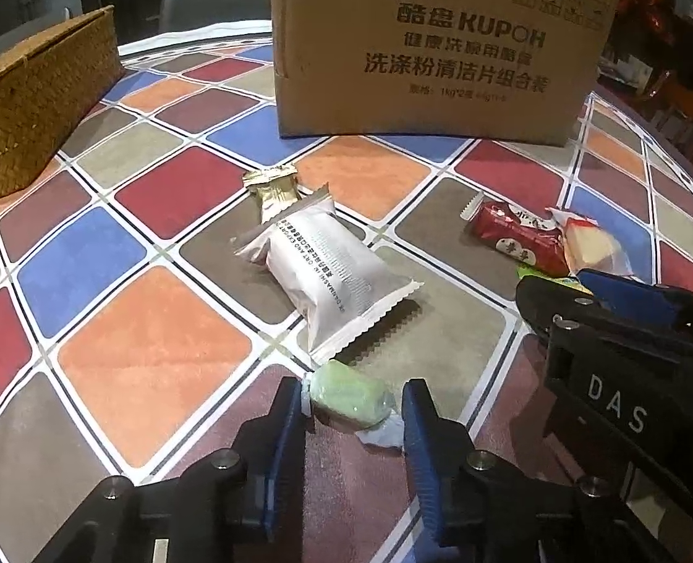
Measured from the camera, the pale green candy at (x=351, y=400) is 117 millimetres away.
The distance from the camera to the spot at (x=444, y=222) is 190 millimetres.
From where the picture was taken, the spot at (x=56, y=285) is about 151 millimetres away.
The camera sees the spot at (x=96, y=334) at a depth of 136 millimetres.
The distance between the lens and the spot at (x=263, y=108) is 268 millimetres.
